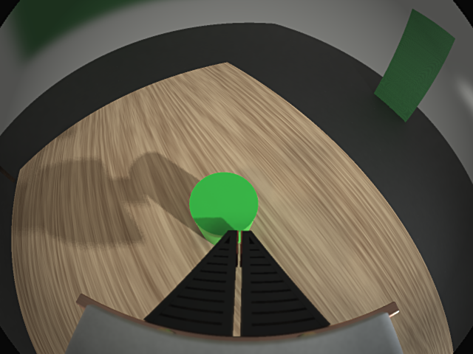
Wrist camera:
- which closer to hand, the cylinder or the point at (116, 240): the cylinder
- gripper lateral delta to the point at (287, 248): 42 millimetres to the right
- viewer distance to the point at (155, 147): 187 millimetres
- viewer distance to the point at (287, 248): 137 millimetres
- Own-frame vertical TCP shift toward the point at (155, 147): up
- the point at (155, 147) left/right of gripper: left
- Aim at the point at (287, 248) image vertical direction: down
